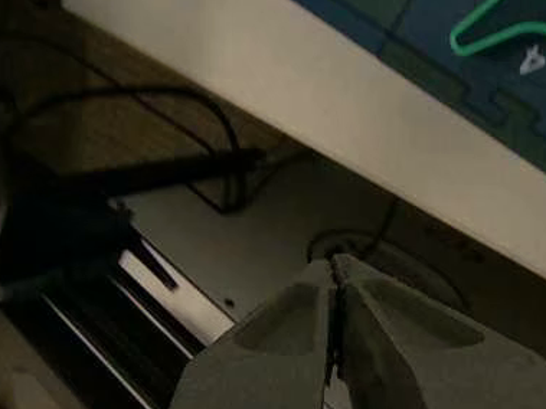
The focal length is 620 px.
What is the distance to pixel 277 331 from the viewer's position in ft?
0.316

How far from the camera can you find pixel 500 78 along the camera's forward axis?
0.208 metres

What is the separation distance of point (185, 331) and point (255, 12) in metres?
0.219

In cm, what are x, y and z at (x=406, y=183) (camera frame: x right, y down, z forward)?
(7.2, -1.2, 32.6)

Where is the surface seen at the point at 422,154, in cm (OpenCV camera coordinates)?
(7.9, -2.6, 31.8)

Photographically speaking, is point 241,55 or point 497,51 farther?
point 241,55

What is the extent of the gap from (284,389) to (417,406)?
0.017 m

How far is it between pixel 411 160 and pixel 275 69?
10.0 cm

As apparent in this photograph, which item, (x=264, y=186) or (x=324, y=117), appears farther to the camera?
(x=264, y=186)

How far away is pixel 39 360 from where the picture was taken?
0.362m

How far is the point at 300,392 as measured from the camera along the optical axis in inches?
3.08

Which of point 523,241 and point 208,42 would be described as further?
point 208,42

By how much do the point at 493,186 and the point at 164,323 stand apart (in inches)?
9.48

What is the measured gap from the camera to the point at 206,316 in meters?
0.529

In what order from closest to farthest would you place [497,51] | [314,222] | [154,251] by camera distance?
[497,51] → [154,251] → [314,222]

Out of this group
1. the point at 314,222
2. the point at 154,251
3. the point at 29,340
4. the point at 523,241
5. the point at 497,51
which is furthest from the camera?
the point at 314,222

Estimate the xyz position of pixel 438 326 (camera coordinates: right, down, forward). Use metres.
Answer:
(0.026, 0.019, 0.097)

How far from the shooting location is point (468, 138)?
0.993 ft

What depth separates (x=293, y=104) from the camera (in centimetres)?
35.9

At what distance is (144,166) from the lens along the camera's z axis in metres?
0.649

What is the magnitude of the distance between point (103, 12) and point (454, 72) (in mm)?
299

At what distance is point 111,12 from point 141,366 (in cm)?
24.1

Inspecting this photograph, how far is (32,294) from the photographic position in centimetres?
39.7
